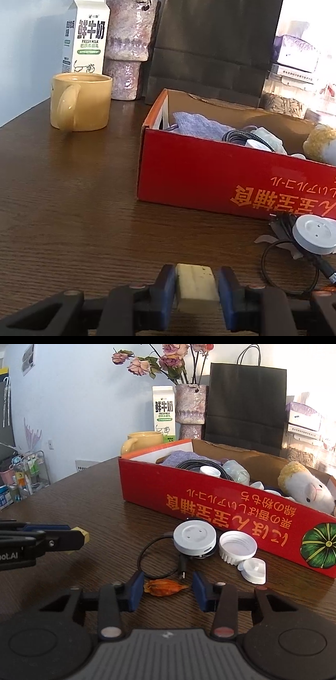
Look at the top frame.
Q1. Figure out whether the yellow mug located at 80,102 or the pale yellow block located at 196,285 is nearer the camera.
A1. The pale yellow block.

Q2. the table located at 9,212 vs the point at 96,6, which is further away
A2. The point at 96,6.

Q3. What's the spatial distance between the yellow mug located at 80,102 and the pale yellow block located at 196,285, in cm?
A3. 34.7 cm.

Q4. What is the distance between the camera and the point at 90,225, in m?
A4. 0.238 m.

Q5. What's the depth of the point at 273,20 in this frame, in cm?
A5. 57.8 cm.

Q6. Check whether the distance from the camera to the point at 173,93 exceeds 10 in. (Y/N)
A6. Y.

